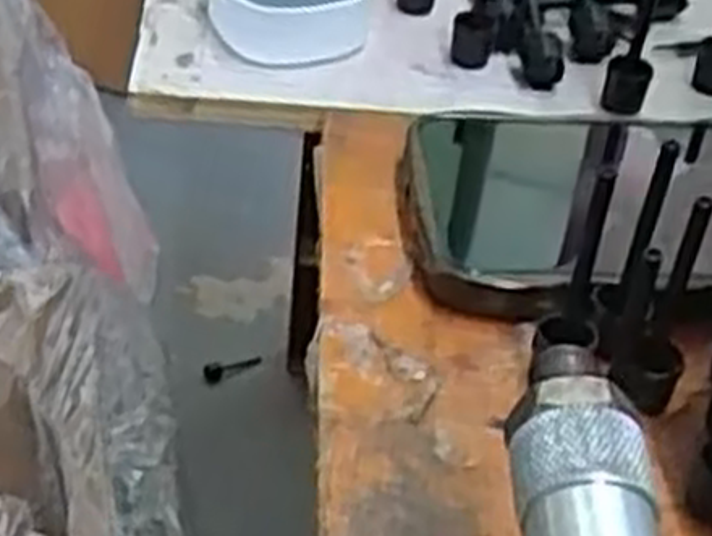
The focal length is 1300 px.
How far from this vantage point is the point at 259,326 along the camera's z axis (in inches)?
52.56

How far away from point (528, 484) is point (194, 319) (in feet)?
3.72

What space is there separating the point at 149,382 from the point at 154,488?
0.06 meters

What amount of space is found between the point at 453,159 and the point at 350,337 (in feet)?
0.51

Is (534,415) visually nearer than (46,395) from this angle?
Yes

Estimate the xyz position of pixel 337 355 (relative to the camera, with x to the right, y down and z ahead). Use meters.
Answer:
(-0.005, 0.023, 0.338)

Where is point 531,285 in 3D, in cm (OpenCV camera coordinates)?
(4.6, 0.5, 34.5)

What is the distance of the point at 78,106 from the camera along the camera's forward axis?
105.6 cm

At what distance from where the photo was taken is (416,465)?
31.3 cm

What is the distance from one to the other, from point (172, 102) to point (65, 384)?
30.4 cm

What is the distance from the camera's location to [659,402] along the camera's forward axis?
0.33 m

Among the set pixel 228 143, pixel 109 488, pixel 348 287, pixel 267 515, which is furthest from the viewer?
pixel 228 143

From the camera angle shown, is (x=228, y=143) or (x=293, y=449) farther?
(x=228, y=143)

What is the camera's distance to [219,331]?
133.9 cm

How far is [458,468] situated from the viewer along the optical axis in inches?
12.39

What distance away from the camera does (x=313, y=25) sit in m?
0.43

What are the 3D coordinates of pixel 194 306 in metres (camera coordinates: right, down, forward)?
(-0.171, 0.041, 1.373)

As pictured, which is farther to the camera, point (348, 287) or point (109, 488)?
point (109, 488)

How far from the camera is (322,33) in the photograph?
0.43 meters

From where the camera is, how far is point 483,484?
12.23 inches

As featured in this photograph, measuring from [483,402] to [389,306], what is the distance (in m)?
0.04

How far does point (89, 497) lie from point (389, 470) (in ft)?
1.12

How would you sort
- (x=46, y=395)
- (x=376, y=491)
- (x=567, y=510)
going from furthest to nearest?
(x=46, y=395) > (x=376, y=491) > (x=567, y=510)
